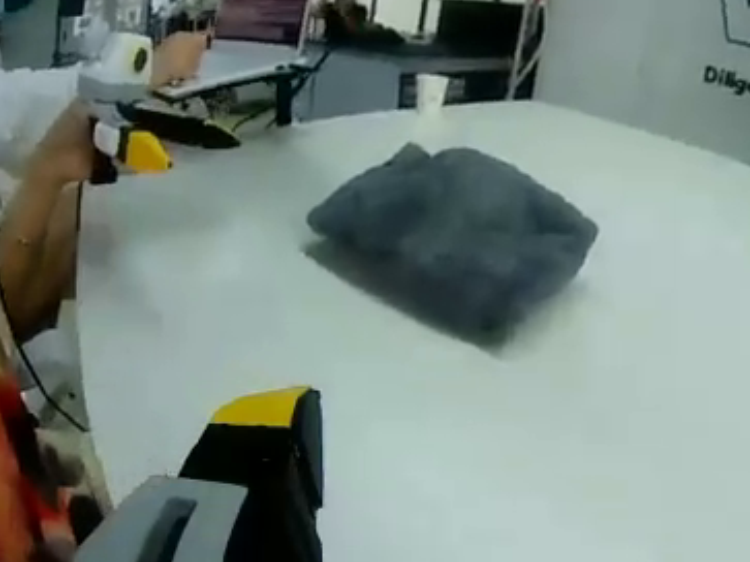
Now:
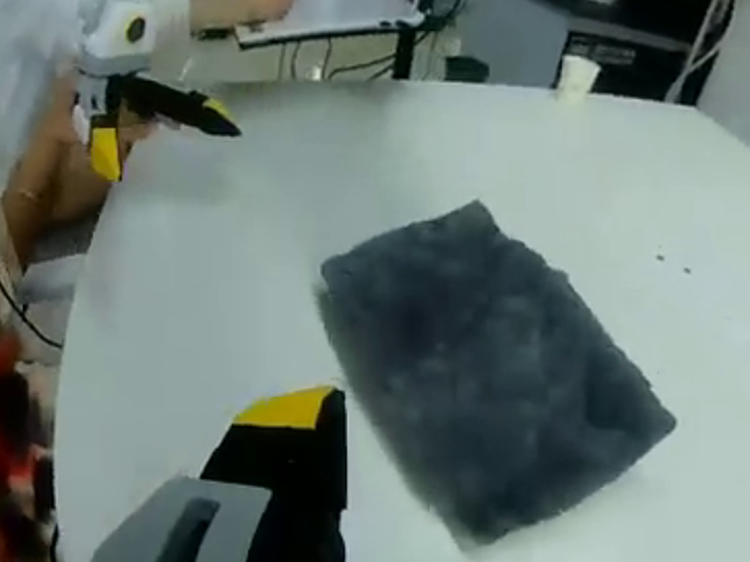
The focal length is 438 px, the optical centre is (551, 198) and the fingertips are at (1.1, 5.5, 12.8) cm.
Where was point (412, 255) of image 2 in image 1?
[380, 179]
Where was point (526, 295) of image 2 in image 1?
[476, 166]
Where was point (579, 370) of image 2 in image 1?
[523, 199]
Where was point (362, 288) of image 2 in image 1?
[352, 207]
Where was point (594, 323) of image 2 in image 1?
[519, 173]
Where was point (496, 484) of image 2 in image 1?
[497, 282]
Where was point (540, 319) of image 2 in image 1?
[489, 176]
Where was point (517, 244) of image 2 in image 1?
[451, 150]
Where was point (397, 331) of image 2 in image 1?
[392, 218]
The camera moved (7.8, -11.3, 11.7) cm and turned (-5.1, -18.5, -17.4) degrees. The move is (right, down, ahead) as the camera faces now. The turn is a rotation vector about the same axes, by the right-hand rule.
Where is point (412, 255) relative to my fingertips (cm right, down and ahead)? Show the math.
Match in image 1: (380, 179)
Lens distortion: small
Without the rotation = (380, 179) rotated by (5.1, 18.5, 17.4) degrees = (545, 115)
Disparity in y = 115 - 255 = -140 px
Pixels from centre = 115 - 198 = -83 px
Depth = (focal length · move down - pixels from centre · move ahead) / disparity = (438 · (-11.3) - (-83) · 11.7) / (-140) = (-4949.4 - (-971.1)) / (-140) = -3978.3 / (-140) = 28.4 cm
Right of the camera ≈ -9.4 cm
Down from the camera ≈ 3.9 cm
Offset = (right, down, depth) - fingertips = (-9.4, 3.9, 28.4) - (1.1, 5.5, 12.8) = (-10.5, -1.6, 15.6) cm
Would the fingertips close on that exact spot? no
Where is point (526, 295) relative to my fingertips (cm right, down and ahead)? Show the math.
Match in image 1: (476, 166)
Lens distortion: small
Without the rotation = (476, 166) rotated by (5.1, 18.5, 17.4) degrees = (636, 127)
Disparity in y = 127 - 295 = -168 px
Pixels from centre = 127 - 198 = -71 px
Depth = (focal length · move down - pixels from centre · move ahead) / disparity = (438 · (-11.3) - (-71) · 11.7) / (-168) = (-4949.4 - (-830.7)) / (-168) = -4118.7 / (-168) = 24.5 cm
Right of the camera ≈ -1.4 cm
Down from the camera ≈ 5.6 cm
Offset = (right, down, depth) - fingertips = (-1.4, 5.6, 24.5) - (1.1, 5.5, 12.8) = (-2.5, 0.1, 11.7) cm
Would the fingertips close on that exact spot? no
